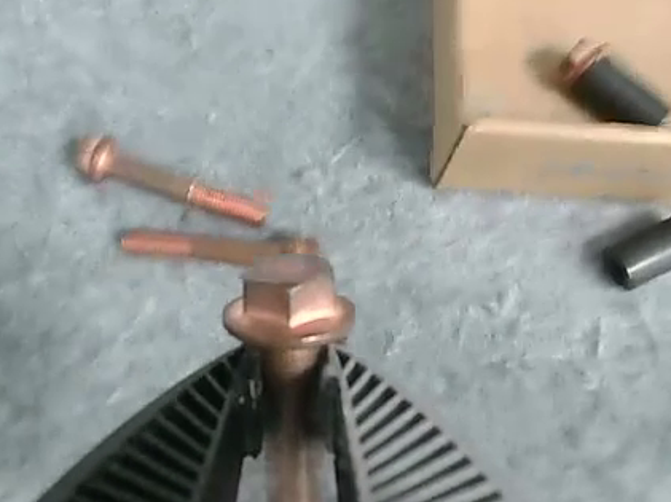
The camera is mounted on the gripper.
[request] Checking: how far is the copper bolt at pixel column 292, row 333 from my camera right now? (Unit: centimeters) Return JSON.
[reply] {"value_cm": 11.0}
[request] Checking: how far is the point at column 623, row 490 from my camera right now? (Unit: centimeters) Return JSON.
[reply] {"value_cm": 25.5}
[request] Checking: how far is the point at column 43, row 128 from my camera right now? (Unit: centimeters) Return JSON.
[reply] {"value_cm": 28.3}
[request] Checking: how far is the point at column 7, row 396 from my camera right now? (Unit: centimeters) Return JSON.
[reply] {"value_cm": 25.1}
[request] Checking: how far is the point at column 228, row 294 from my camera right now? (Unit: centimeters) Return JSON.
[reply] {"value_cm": 26.7}
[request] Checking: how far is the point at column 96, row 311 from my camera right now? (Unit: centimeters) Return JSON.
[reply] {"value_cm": 26.2}
